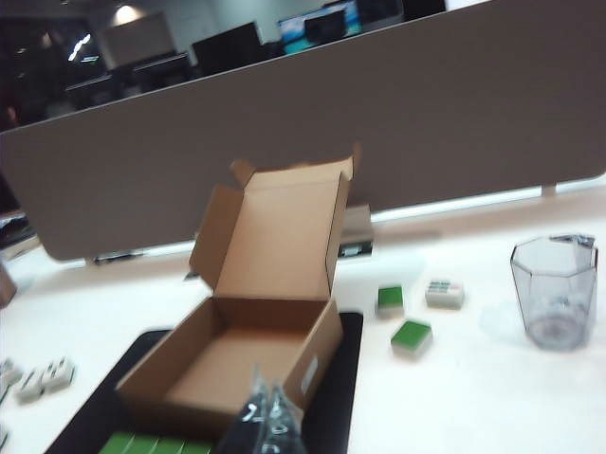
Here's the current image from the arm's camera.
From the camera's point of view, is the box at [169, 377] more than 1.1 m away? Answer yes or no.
No

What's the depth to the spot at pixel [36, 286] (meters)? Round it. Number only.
1.01

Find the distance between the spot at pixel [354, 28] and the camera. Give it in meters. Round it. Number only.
3.38

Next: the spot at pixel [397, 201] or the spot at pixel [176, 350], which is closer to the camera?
spot at pixel [176, 350]

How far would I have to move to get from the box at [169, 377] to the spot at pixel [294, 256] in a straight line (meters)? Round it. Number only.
0.22

